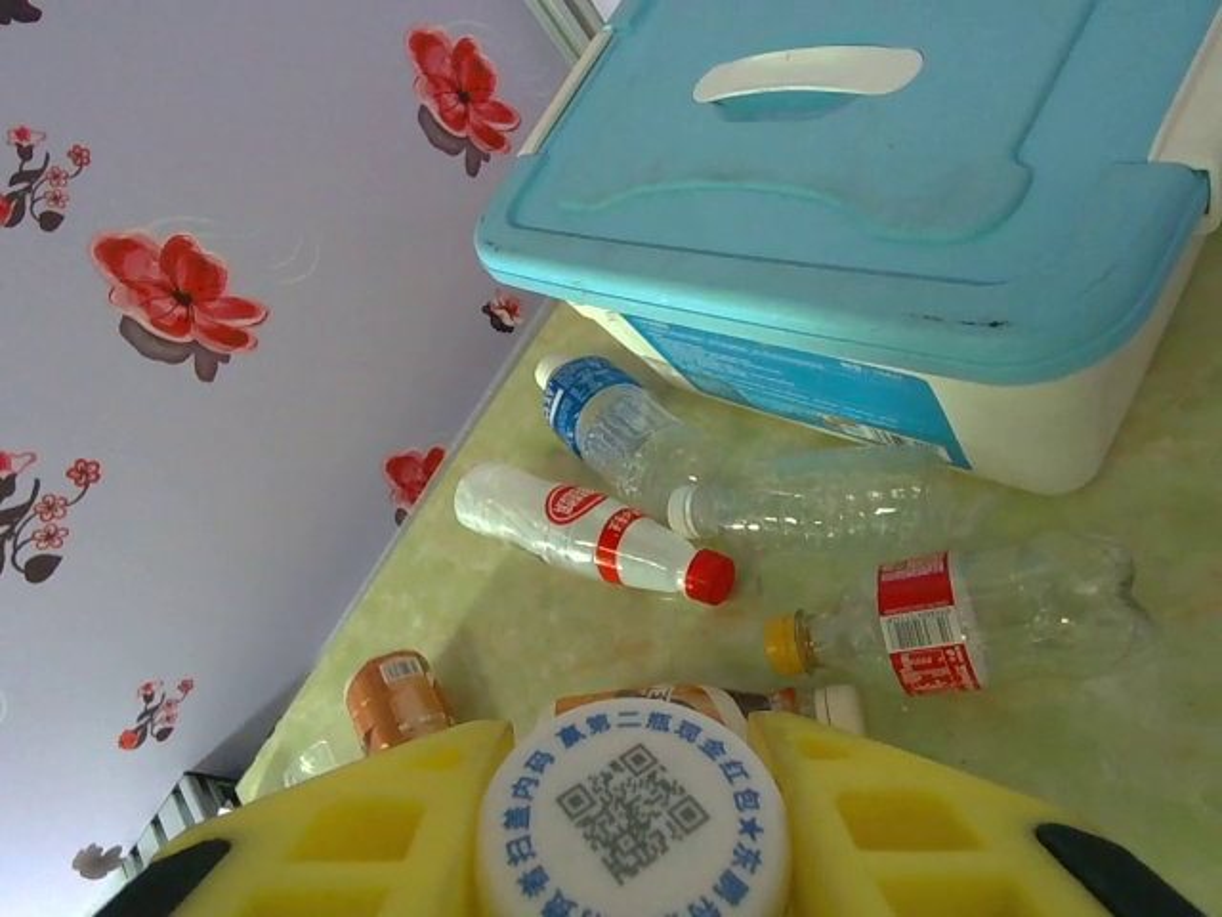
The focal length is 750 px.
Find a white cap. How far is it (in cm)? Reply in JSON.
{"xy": [627, 826], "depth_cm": 6.7}
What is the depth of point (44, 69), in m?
0.444
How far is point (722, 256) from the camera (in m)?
0.304
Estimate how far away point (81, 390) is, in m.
0.506
